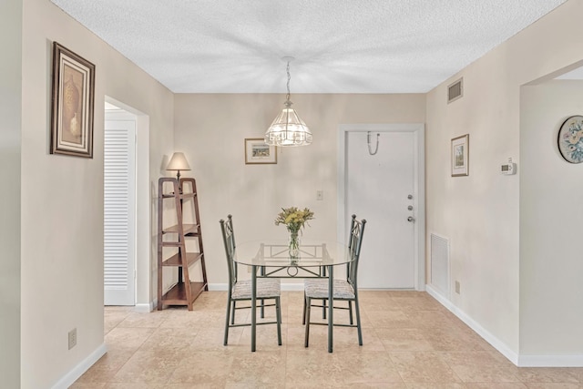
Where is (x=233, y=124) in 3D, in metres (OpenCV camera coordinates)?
(-0.68, -0.83, 4.41)

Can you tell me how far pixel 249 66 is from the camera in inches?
134

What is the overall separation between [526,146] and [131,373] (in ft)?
10.2

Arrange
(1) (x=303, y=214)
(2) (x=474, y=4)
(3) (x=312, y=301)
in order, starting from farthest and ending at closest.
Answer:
(3) (x=312, y=301)
(1) (x=303, y=214)
(2) (x=474, y=4)

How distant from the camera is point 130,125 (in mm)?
3779

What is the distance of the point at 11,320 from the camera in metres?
0.55

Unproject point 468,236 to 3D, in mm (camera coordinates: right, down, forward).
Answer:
(1604, 379, 3377)

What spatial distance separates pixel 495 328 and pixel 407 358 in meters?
0.79

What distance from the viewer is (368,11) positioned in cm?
231

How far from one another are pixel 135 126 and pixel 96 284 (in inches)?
67.5

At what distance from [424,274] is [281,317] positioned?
192 cm

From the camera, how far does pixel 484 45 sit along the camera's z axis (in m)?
2.88

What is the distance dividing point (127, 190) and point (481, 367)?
11.5 ft

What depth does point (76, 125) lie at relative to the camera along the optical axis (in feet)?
7.95

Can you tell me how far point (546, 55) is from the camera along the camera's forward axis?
2.34m

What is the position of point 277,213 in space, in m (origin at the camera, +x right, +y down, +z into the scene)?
(-0.17, 0.23, 4.43)

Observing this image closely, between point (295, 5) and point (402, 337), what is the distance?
2.63 metres

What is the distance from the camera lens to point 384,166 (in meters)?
4.48

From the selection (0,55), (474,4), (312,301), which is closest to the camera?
(0,55)

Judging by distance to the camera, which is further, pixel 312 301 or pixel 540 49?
pixel 312 301

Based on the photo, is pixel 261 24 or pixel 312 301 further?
pixel 312 301

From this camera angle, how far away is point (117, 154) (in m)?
3.82

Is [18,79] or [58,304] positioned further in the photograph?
[58,304]
